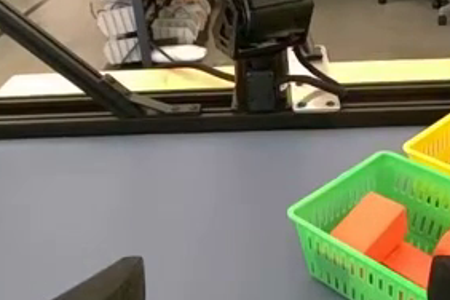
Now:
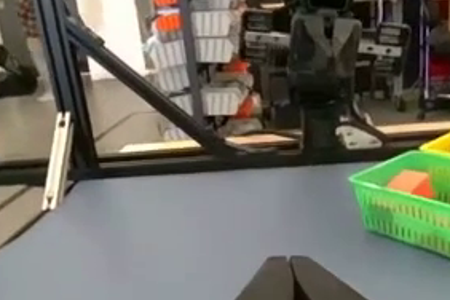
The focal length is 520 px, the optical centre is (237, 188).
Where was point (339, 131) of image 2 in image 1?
[283, 88]
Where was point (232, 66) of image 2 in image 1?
out of view
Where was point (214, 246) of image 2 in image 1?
hidden
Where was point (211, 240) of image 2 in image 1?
hidden
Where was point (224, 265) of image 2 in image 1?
out of view
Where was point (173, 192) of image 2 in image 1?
[55, 173]
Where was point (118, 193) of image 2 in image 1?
out of view
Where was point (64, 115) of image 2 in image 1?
out of view
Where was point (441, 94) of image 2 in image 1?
out of view
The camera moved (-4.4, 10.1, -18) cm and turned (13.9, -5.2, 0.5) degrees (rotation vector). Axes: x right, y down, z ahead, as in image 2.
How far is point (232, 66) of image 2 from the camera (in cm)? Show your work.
In image 1: out of view, so can't triangulate
Estimated depth ≈ 312.2 cm
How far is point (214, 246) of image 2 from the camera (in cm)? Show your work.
In image 1: hidden, so can't triangulate
Estimated depth ≈ 50.8 cm
